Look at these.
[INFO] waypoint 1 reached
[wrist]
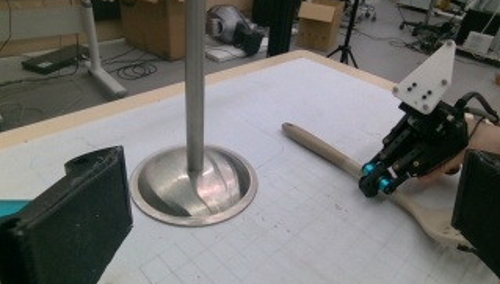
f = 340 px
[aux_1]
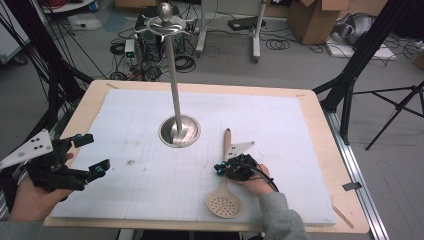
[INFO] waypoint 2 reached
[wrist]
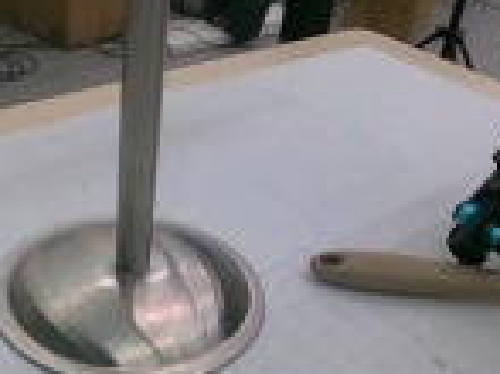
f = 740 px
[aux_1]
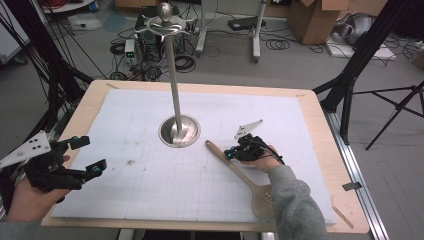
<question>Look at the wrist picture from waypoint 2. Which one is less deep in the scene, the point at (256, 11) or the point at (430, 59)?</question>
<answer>the point at (430, 59)</answer>
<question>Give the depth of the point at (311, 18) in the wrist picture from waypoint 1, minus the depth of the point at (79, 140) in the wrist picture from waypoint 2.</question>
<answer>2.18 m</answer>
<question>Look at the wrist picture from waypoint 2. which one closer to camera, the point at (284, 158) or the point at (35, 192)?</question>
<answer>the point at (35, 192)</answer>
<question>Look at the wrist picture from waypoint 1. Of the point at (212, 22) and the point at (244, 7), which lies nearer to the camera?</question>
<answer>the point at (212, 22)</answer>
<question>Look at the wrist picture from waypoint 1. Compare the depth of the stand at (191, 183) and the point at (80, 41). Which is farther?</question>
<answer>the point at (80, 41)</answer>
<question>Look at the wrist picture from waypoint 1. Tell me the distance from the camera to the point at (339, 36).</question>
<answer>~3.18 m</answer>
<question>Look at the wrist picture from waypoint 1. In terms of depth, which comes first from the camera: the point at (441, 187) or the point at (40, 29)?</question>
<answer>the point at (441, 187)</answer>
